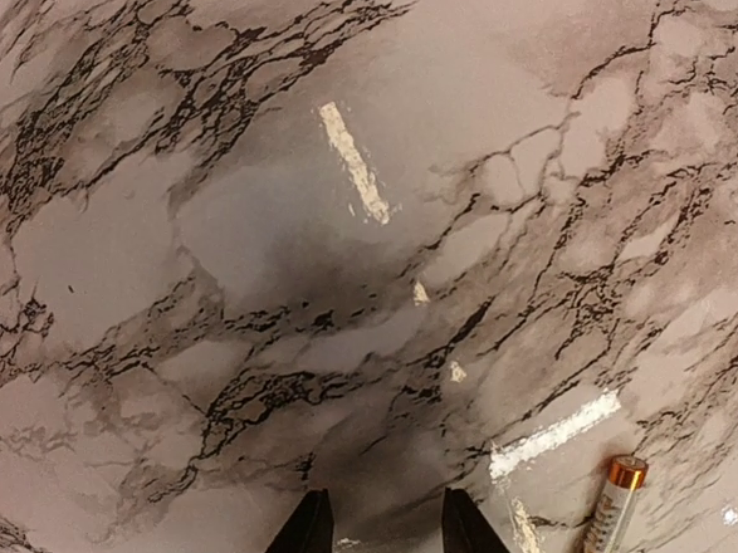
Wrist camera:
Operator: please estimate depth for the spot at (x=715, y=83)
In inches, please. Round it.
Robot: 3
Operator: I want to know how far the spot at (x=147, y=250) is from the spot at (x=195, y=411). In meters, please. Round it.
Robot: 0.04
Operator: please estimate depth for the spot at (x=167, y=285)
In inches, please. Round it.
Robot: 4
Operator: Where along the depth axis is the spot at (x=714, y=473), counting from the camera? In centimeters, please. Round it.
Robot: 9
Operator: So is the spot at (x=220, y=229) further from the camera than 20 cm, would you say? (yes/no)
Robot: no
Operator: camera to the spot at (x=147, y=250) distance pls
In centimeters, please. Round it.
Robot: 9
